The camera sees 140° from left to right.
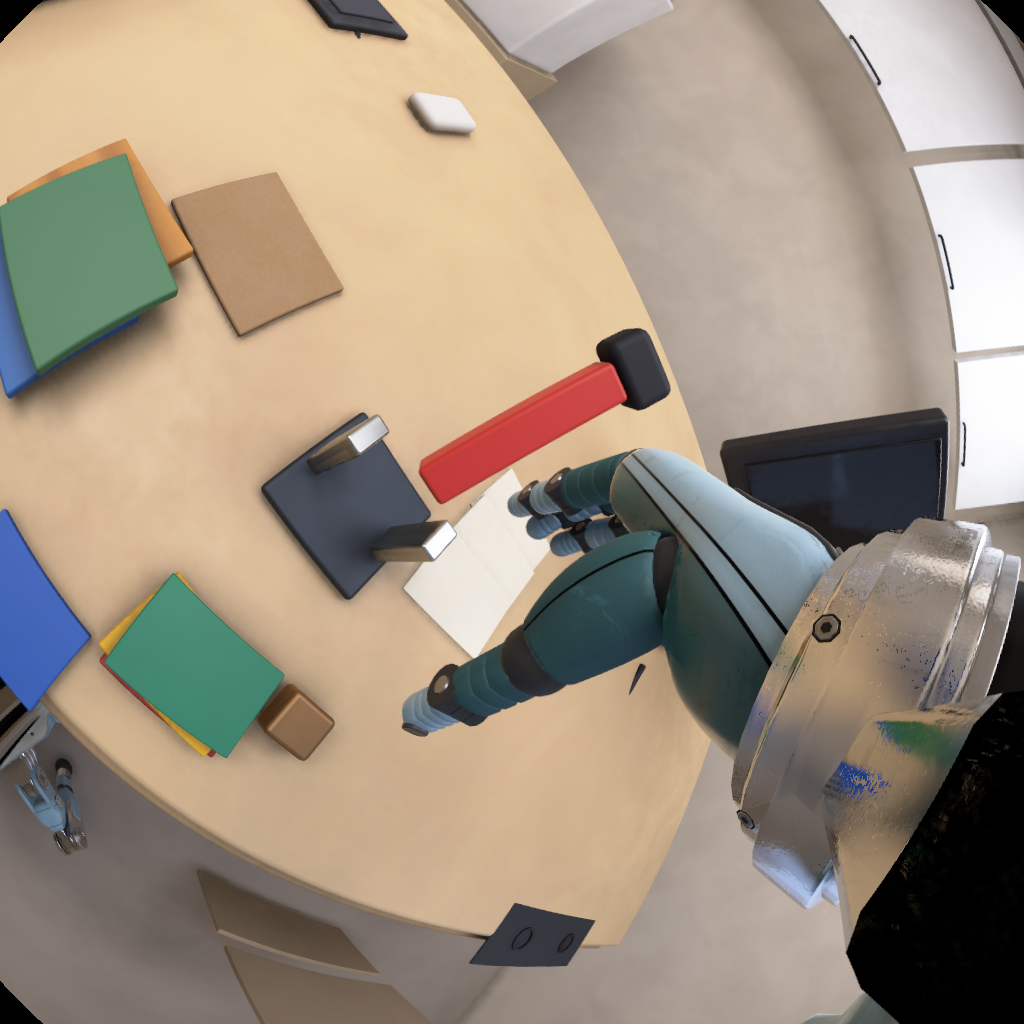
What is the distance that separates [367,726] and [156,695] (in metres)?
0.207

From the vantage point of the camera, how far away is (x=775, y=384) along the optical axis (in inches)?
85.35

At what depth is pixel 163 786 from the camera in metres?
0.202

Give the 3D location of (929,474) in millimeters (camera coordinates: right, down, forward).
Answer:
(665, -60, 427)

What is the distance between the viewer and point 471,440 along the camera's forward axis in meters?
0.267

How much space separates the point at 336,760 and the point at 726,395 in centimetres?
278.2

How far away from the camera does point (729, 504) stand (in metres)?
0.075

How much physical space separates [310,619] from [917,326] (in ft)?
9.590

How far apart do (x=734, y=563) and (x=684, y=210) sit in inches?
103.13

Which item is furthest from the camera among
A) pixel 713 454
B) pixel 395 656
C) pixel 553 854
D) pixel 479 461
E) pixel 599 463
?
pixel 713 454

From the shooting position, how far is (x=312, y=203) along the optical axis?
1.130 ft

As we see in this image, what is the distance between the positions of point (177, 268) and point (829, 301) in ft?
8.874

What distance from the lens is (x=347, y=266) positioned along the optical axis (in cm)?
38.1

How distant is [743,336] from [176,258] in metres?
2.660

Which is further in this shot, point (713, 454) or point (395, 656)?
point (713, 454)

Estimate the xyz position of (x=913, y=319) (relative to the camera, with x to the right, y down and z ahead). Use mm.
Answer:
(2257, -1082, 1391)

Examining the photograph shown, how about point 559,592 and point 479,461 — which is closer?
point 559,592

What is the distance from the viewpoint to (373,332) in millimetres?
405

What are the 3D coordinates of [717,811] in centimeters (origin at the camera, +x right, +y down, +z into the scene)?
(103.5, 150.8, 155.0)

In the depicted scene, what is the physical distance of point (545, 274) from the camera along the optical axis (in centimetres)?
66.2

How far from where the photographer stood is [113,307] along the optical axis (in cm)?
17.8

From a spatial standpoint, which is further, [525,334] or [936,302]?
[936,302]

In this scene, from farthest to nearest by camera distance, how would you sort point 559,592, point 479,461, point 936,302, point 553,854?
1. point 936,302
2. point 553,854
3. point 479,461
4. point 559,592
